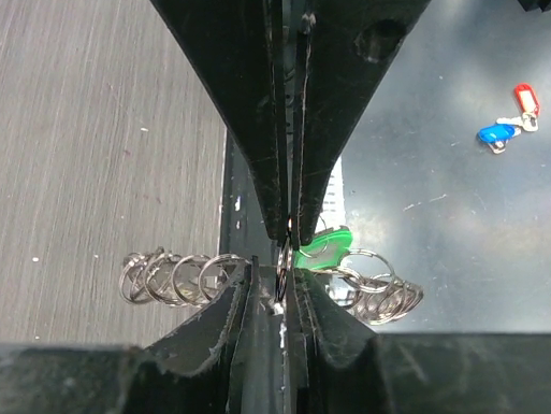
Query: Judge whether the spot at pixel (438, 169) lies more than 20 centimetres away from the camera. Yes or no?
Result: yes
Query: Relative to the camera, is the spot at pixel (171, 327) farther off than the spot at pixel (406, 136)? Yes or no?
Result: no
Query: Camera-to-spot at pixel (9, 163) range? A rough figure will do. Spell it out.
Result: forty-eight centimetres
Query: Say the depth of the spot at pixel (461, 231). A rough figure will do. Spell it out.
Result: forty-seven centimetres
